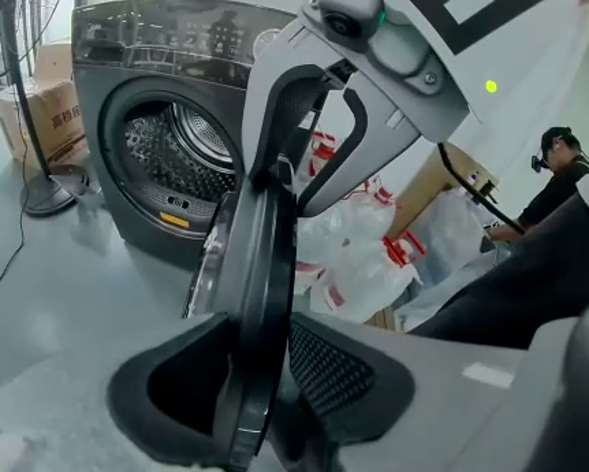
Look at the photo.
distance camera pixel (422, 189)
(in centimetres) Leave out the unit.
119.0
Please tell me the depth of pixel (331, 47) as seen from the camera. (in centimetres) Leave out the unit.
8.9
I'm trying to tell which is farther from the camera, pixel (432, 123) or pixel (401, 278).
pixel (401, 278)
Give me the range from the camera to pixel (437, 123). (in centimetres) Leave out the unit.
9.0
